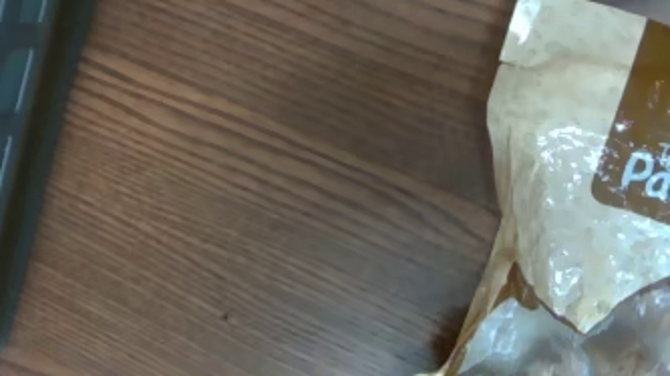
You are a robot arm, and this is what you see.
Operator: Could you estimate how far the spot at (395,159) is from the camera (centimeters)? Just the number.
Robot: 27.5
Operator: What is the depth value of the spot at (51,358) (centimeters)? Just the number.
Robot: 35.4
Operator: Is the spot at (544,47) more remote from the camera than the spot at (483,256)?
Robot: no
